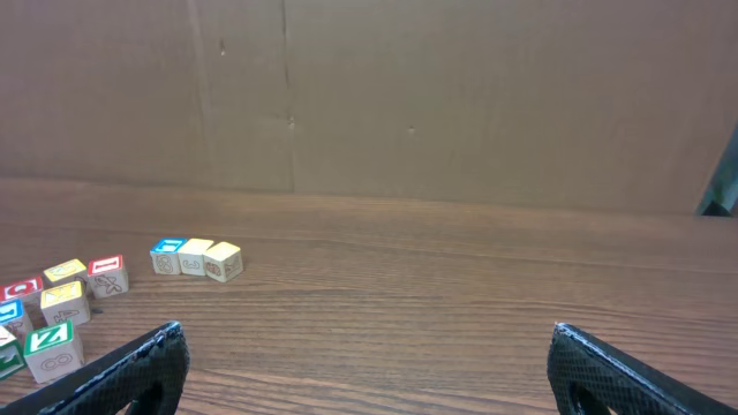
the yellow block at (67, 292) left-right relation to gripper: Left.
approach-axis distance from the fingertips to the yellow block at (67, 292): 21.0 centimeters.
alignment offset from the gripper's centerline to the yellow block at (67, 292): Left 28.3 centimeters, then down 14.8 centimeters.
